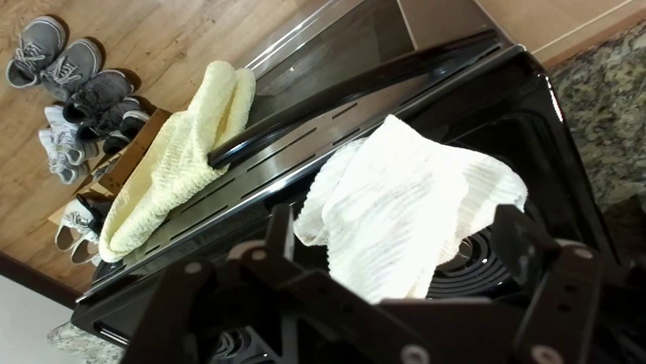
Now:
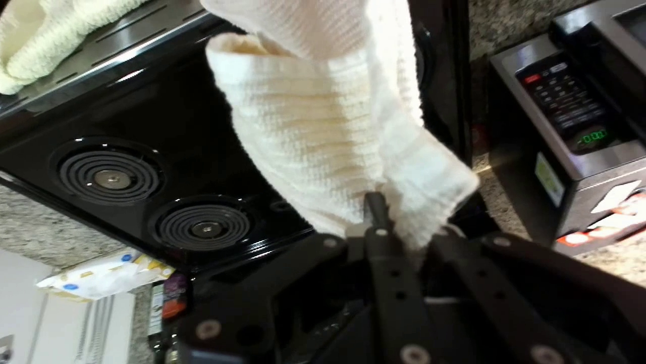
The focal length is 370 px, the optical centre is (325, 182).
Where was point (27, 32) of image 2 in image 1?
[134, 206]
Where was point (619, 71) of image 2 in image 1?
out of view
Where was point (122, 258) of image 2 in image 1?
out of view
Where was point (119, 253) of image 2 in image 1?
out of view
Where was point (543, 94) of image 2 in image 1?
out of view
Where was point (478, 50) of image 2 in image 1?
[620, 192]
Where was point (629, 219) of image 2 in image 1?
out of view
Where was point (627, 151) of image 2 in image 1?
out of view
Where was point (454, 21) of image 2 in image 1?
[564, 177]
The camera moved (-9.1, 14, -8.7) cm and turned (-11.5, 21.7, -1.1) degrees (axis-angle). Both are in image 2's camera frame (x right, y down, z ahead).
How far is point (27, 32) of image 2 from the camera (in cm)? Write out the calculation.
Same point in image 1: (134, 206)
Lens distortion: small
Without the rotation = (134, 206) rotated by (11.5, -21.7, 1.1) degrees = (-104, 119)
Shift in x = -104 - 27 = -131 px
Pixels from centre = -104 - 325 = -429 px
Depth = (focal length * move right - pixels from centre * move ahead) / shift = (370 * (-9.1) - (-429) * (-8.7)) / (-131) = (-3367 - 3732.3) / (-131) = -7099.3 / (-131) = 54.2 cm
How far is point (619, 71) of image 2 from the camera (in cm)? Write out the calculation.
Same point in image 1: out of view, so can't triangulate
Depth ~ 51.2 cm
